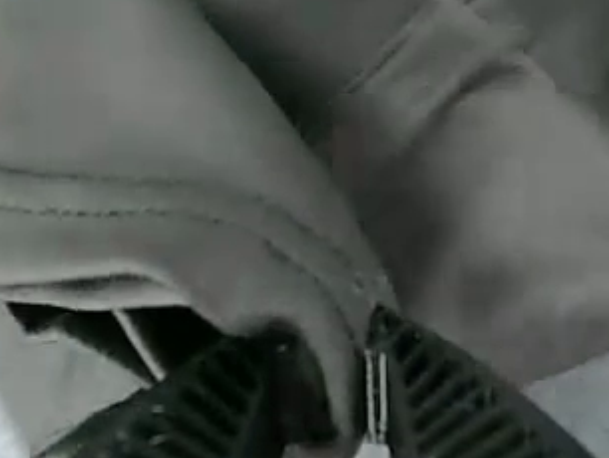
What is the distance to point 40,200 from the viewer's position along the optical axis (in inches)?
5.24

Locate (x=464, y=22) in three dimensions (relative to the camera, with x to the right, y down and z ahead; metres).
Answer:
(0.036, -0.047, 0.201)

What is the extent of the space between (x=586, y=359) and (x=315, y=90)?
0.09 meters

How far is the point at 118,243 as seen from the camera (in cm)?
13.0

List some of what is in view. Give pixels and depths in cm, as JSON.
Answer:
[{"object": "olive shirt", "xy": [516, 130], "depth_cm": 20.4}]

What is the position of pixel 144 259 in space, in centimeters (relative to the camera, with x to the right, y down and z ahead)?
(-2.2, 0.4, 12.9)

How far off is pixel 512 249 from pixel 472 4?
5.7cm

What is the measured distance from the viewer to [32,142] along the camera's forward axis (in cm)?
13.4

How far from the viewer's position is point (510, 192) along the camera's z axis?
0.20m

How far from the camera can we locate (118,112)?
5.27 inches

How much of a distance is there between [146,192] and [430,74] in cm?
9.1

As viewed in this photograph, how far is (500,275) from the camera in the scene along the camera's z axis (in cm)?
20.8

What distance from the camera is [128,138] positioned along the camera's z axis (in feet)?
0.44

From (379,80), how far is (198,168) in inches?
3.16

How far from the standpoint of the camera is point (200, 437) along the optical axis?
101mm
